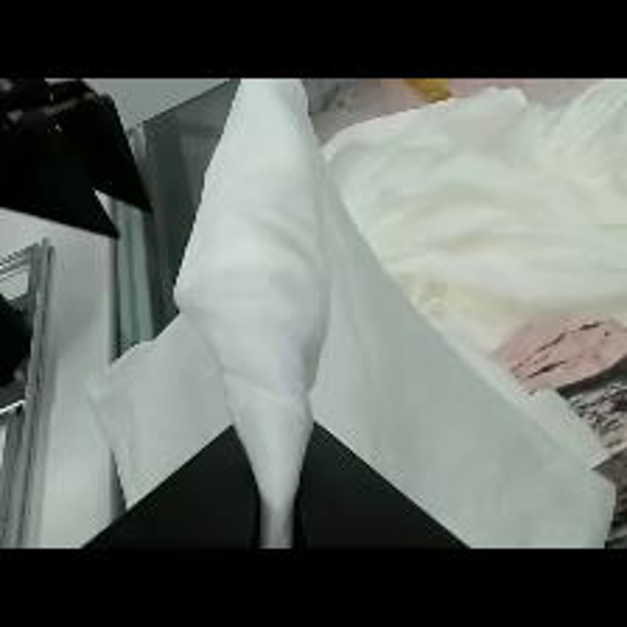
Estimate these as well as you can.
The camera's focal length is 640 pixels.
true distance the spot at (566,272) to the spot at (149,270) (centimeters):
49.6
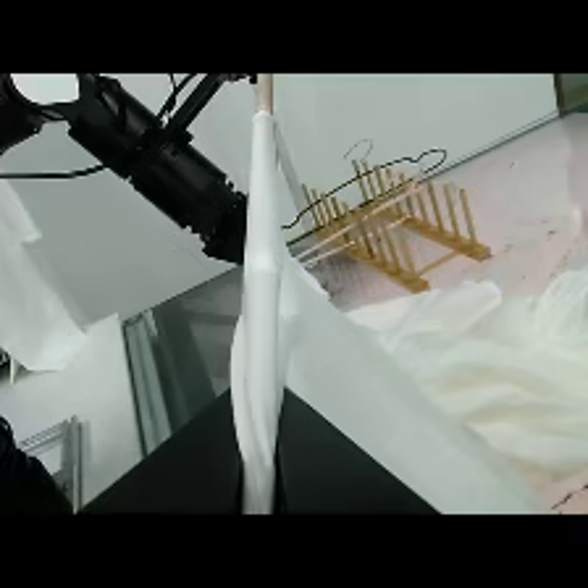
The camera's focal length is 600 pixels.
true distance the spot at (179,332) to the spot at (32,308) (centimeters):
28.8
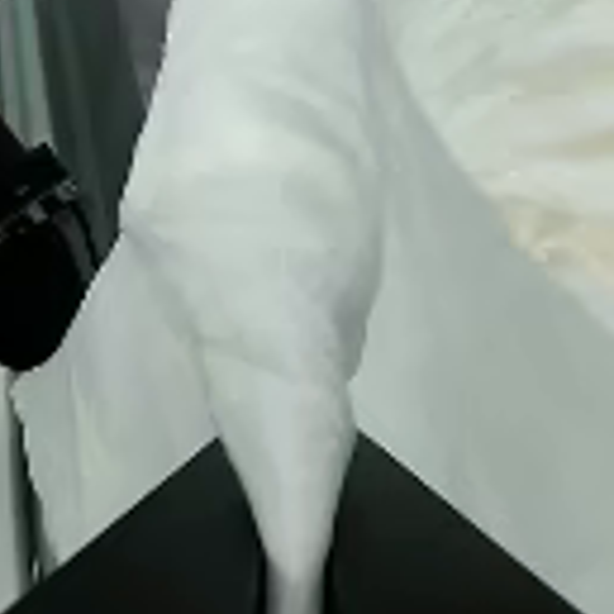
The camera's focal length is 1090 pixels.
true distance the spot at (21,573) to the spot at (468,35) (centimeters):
34.9
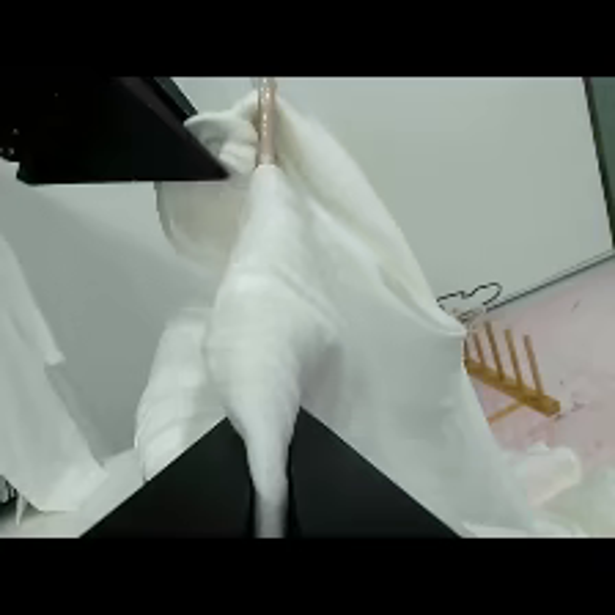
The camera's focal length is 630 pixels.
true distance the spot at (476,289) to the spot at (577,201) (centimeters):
26.5
